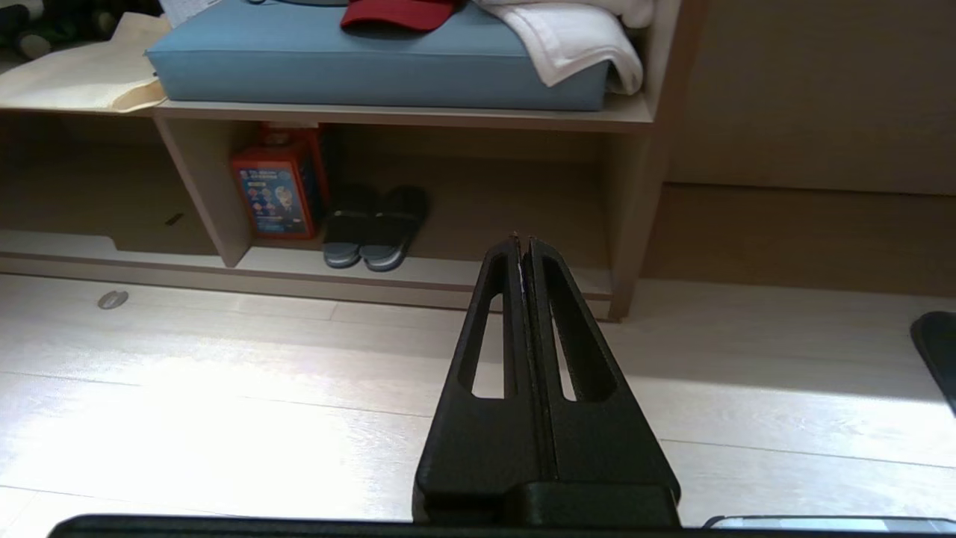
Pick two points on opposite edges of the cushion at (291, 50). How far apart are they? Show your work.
Real span ≈ 57.7 cm
Opposite edges: (152, 47), (528, 56)
Span in the image = √((528 − 152)² + (56 − 47)²) = 376 px
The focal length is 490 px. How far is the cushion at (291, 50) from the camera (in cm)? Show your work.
Distance from the camera = focal length × real span / span in the image = 490 × 57.7 / 376 = 75.2 cm
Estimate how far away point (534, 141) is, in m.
1.27
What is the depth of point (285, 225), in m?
1.05
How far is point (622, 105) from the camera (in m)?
0.74
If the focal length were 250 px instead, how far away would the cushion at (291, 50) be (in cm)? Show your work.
Distance from the camera = focal length × real span / span in the image = 250 × 57.7 / 376 = 38.4 cm
